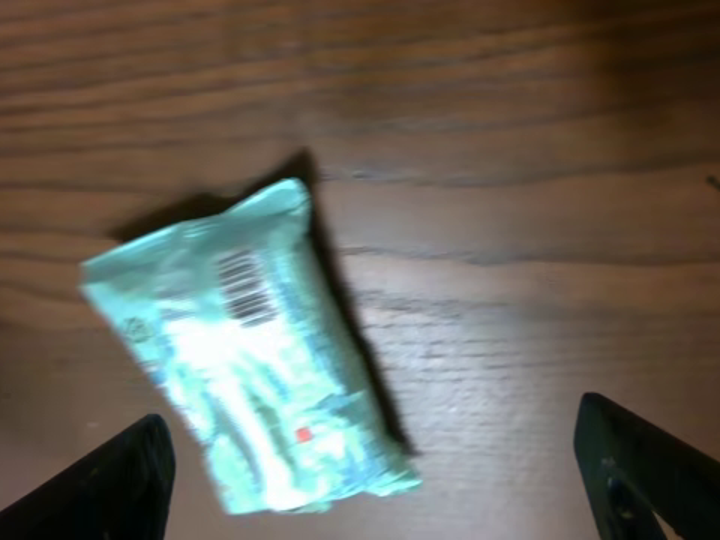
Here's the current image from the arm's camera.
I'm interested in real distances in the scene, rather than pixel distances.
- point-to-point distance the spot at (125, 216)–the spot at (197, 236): 4.0 cm
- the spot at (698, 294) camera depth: 14.8 cm
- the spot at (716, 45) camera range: 12.0 cm
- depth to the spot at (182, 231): 15.4 cm
